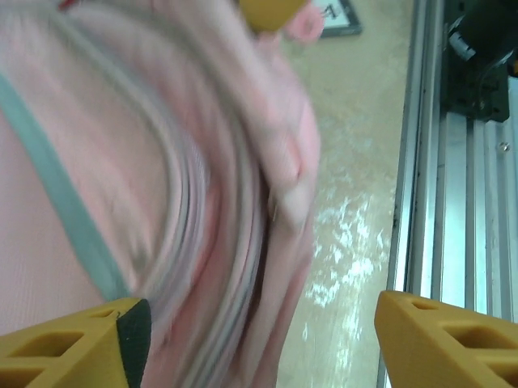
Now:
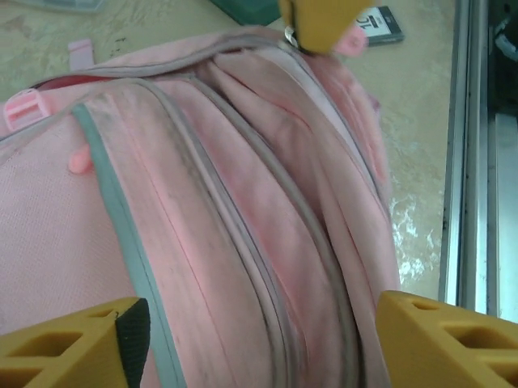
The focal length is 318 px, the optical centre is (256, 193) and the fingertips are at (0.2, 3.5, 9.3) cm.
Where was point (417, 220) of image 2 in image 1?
[368, 219]
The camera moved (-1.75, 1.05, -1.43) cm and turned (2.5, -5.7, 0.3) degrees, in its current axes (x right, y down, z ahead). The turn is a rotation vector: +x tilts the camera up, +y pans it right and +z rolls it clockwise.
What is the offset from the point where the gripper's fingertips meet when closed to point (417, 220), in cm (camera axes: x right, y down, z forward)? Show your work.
Same point in image 1: (368, 219)
Lens distortion: small
Corrected for the turn = (368, 219) rotated by (-2.5, 5.7, -0.3) degrees = (406, 234)
Parallax in y = 234 - 220 = 14 px
Pixels from centre = 234 - 193 = 41 px
Depth = (focal length · move down - pixels from centre · move ahead) / parallax = (318 · 1.05 - 41 · (-1.43)) / 14 = (333.9 - (-58.63)) / 14 = 392.53 / 14 = 28.0 cm
Right of the camera = (x - centre x) · depth / focal length = (417 - 256) · 28.0 / 318 = 14.2 cm
Down from the camera = (y - centre y) · depth / focal length = (220 - 193) · 28.0 / 318 = 2.4 cm
Offset = (right, down, depth) - fingertips = (14.2, 2.4, 28.0) - (0.2, 3.5, 9.3) = (14.0, -1.1, 18.7) cm
Would closing now pinch that exact spot? no
